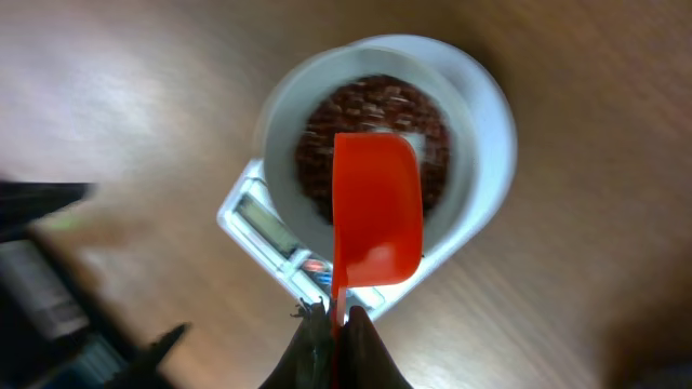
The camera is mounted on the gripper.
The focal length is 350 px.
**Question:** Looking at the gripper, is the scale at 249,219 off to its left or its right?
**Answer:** It's left for the scale at 249,219.

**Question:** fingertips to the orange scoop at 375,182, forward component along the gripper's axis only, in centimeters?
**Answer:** Approximately 2.4 centimeters.

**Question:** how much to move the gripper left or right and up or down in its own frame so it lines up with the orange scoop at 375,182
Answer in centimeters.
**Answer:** Go 1.0 centimeters right and 3.1 centimeters up.

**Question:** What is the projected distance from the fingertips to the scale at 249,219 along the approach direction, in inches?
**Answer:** Estimated 7.4 inches.

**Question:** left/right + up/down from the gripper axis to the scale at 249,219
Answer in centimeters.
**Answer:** The gripper should go 8.0 centimeters left and 7.2 centimeters down.

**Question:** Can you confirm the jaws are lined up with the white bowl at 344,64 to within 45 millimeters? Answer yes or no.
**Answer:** no

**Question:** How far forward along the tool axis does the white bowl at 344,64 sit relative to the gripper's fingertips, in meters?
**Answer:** Something like 0.128 meters.

